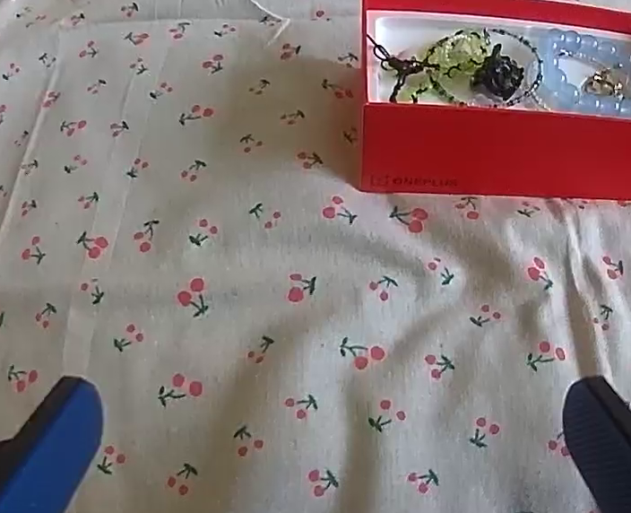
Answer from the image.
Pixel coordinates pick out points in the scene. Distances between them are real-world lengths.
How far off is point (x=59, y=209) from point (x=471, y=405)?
8.7 inches
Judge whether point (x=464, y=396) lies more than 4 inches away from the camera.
Yes
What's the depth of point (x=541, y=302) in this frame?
9.0 inches
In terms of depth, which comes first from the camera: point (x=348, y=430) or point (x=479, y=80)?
Point (x=348, y=430)
